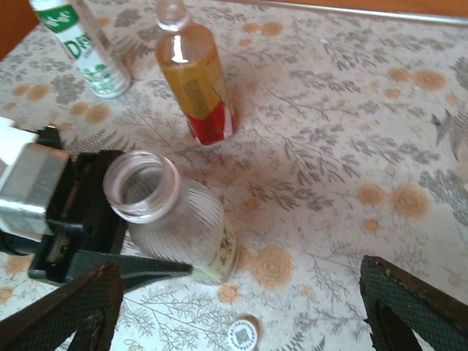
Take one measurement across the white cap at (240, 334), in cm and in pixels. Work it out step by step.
Real span ~ 2.9 cm
Edges: (227, 334), (257, 334)
Span in pixels = 257 - 227 = 30 px
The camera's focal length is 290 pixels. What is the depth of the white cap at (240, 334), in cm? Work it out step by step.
Distance = focal length * real span / span in pixels = 290 * 2.9 / 30 = 28.0 cm
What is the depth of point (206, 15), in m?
0.540
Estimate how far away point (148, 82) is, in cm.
47.6
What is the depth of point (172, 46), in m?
0.272
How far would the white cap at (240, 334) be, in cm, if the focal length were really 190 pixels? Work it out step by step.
Distance = focal length * real span / span in pixels = 190 * 2.9 / 30 = 18.4 cm
